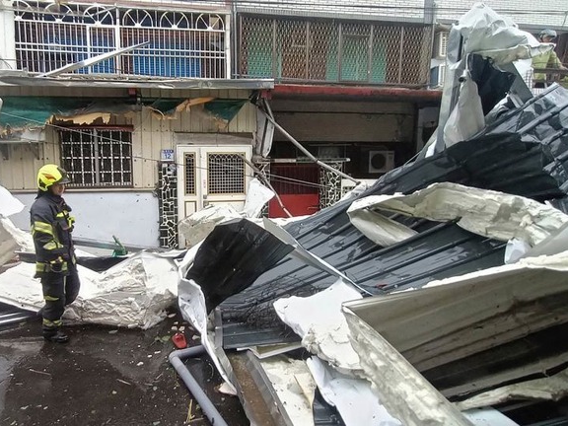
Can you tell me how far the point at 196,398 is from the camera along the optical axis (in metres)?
2.86

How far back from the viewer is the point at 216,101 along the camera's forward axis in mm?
7563

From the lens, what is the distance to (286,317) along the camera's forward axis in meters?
2.75

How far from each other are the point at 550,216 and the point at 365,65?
23.7ft

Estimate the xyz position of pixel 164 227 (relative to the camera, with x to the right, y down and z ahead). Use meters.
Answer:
(-2.16, 0.26, 7.75)

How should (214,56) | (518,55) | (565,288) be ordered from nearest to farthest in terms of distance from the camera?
(565,288) < (518,55) < (214,56)

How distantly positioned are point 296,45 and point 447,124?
5767 mm

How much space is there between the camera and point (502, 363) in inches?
66.4

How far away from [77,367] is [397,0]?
8.99 meters

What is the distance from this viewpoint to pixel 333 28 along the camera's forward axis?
8.63m

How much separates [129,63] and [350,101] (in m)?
4.32

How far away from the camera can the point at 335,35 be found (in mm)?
8648

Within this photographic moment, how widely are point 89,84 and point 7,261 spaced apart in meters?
2.88

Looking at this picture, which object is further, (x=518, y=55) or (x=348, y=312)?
(x=518, y=55)

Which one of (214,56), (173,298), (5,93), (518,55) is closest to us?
(518,55)

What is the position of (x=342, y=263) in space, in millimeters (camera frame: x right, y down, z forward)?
(413, 364, 3208)

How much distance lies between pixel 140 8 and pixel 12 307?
5428 millimetres

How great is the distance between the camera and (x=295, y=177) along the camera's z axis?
29.0 feet

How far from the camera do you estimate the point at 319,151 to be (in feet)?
30.7

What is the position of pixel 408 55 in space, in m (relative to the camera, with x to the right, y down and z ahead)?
(2.46, -3.13, 9.03)

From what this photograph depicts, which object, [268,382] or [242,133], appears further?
[242,133]

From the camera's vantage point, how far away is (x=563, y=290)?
141 centimetres

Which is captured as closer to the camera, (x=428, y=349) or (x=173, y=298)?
(x=428, y=349)
